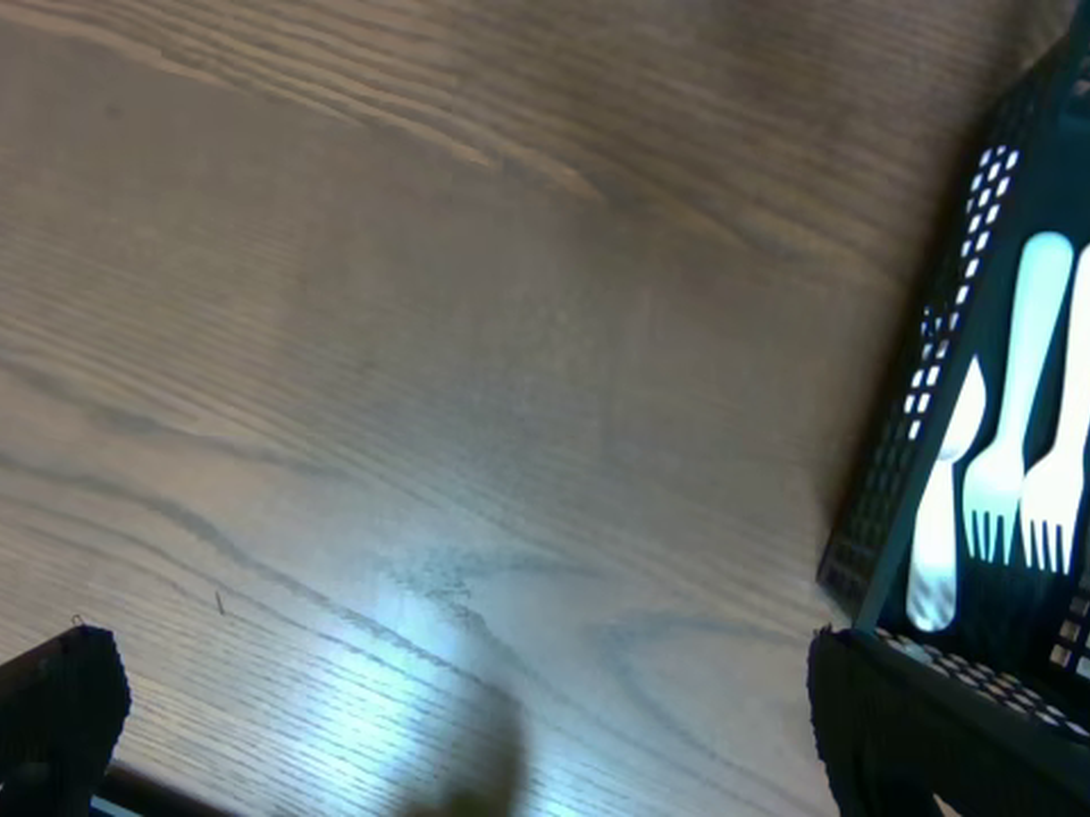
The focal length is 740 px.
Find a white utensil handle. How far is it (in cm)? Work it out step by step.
Location: (1045, 268)
Edge pixels: (1020, 442), (1050, 231)
Size in the image = √((1050 - 1020)² + (442 - 231)²) = 213 px
Actual size ≈ 10.3 cm
Depth = focal length × actual size / size in the image = 740 × 10.3 / 213 = 35.8 cm
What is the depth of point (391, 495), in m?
0.397
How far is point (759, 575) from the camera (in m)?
0.374
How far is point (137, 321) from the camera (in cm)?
41.5
